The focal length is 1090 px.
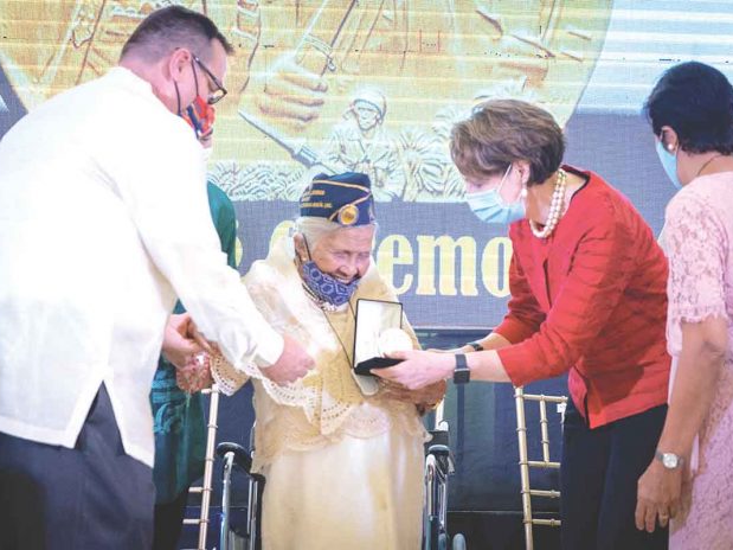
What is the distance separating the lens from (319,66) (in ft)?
15.5

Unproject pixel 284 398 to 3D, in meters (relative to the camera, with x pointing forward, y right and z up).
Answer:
(3.33, -0.25, -0.38)

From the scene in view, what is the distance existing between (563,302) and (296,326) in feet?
2.79

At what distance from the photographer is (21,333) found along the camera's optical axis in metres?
2.37

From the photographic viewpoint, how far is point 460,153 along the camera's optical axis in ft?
10.5

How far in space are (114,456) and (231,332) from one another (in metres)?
0.39

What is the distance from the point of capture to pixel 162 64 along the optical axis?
9.05ft

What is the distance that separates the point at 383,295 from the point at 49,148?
4.59ft

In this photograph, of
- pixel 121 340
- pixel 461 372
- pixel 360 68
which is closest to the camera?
pixel 121 340

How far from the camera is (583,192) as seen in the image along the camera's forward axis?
310 cm

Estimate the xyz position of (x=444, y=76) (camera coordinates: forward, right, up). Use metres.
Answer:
(4.77, 0.34, 0.87)

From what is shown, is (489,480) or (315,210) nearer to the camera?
(315,210)

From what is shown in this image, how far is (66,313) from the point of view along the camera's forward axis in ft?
7.78

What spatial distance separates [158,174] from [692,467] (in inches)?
58.4

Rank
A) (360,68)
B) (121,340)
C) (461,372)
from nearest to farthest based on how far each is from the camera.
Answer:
(121,340) → (461,372) → (360,68)

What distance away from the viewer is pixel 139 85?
265 centimetres

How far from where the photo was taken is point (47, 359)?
2.37 meters

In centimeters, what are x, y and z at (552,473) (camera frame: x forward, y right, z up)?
(485, 83, -88)

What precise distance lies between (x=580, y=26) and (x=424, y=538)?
8.02 ft

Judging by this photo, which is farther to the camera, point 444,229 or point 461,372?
point 444,229

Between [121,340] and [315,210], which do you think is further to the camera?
[315,210]

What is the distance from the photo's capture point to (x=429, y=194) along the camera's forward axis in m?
4.82

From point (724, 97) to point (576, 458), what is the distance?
43.8 inches
